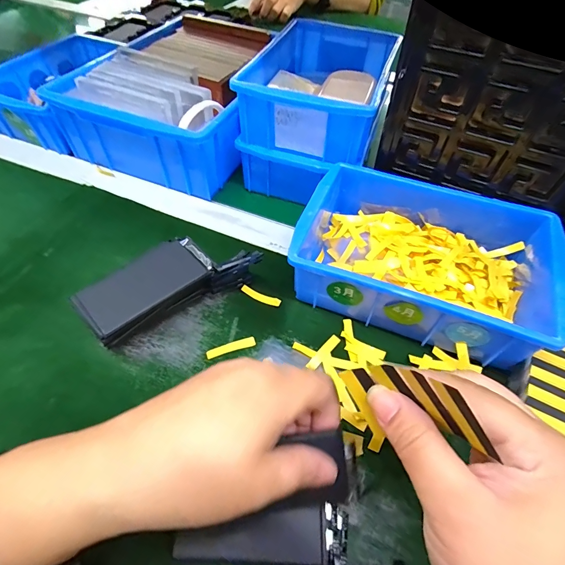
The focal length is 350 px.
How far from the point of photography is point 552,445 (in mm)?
126

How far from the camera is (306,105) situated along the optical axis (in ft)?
0.998

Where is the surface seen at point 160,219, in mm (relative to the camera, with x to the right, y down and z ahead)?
(-129, -66, 368)

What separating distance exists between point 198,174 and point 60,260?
157 millimetres

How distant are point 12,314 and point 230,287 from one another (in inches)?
7.09

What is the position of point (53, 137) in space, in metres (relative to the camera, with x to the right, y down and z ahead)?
(-0.275, -0.175, 0.420)

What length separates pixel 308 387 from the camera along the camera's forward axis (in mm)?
175

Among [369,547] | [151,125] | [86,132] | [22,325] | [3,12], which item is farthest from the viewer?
[3,12]

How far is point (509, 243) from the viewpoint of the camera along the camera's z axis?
1.053ft

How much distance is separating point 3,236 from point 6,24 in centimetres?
83.1

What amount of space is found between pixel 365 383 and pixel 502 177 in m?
0.233

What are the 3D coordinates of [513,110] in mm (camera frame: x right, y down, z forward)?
(166, -123, 251)

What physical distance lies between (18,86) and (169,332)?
427 millimetres

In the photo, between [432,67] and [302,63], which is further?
[302,63]

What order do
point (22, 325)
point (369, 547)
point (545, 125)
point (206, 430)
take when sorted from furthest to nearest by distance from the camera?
point (22, 325), point (545, 125), point (369, 547), point (206, 430)

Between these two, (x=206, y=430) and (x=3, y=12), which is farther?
(x=3, y=12)

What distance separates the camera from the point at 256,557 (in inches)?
7.70

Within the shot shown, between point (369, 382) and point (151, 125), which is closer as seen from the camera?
point (369, 382)

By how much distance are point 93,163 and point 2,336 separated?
23.7 centimetres

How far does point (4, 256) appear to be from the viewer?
0.326 metres

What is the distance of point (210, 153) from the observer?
35.6 cm

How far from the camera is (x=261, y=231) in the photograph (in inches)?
14.38

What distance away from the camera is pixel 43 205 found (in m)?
0.377
